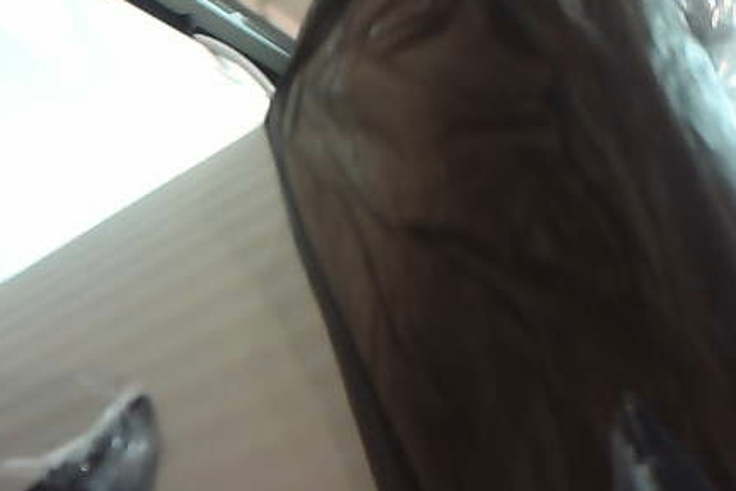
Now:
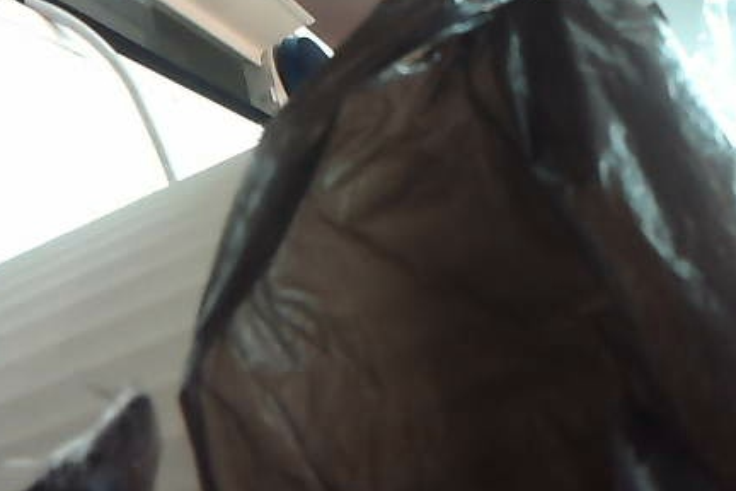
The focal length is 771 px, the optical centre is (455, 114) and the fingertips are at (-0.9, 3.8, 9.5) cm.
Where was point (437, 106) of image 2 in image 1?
out of view
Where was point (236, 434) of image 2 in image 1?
[304, 169]
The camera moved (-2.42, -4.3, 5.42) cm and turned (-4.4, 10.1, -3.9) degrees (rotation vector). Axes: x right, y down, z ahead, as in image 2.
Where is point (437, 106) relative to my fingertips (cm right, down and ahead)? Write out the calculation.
Same point in image 1: out of view, so can't triangulate
Depth by eye ~ 10.8 cm
Right of the camera = (x - centre x) * depth / focal length = (437 - 455) * 10.8 / 771 = -0.3 cm
Down from the camera = (y - centre y) * depth / focal length = (106 - 114) * 10.8 / 771 = -0.1 cm
From the fingertips = (right, down, depth) - fingertips = (-0.3, -0.1, 10.8) - (-0.9, 3.8, 9.5) = (0.6, -3.9, 1.3) cm
Is that point where the fingertips would close? no
